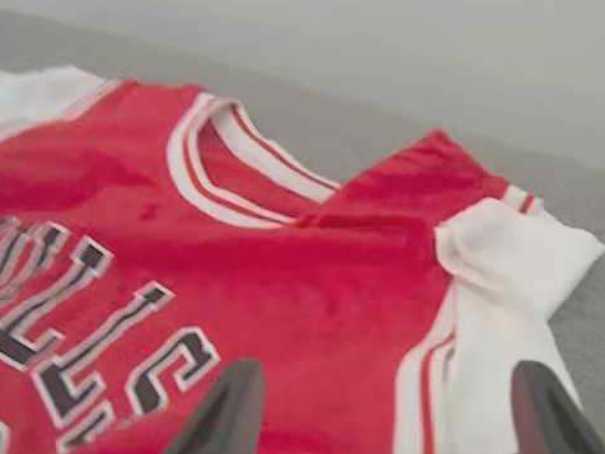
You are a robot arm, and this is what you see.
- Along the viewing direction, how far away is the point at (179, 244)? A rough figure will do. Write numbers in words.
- Two hundred eighty-one millimetres
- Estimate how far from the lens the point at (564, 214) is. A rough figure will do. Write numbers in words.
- Three hundred one millimetres
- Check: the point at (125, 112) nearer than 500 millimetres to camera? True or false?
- True
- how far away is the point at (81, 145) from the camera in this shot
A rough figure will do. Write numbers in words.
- Three hundred forty-five millimetres
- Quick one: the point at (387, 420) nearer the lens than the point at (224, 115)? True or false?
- True
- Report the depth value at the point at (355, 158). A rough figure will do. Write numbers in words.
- Three hundred forty-eight millimetres
